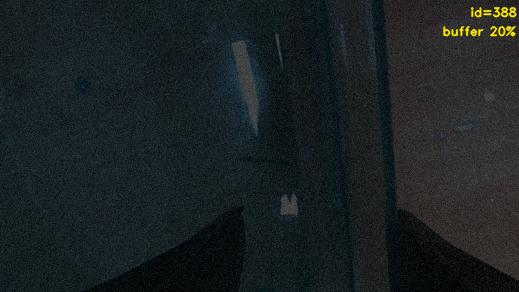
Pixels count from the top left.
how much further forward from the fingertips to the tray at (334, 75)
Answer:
6.6 centimeters
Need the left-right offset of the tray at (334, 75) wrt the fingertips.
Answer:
Right: 0.7 centimeters
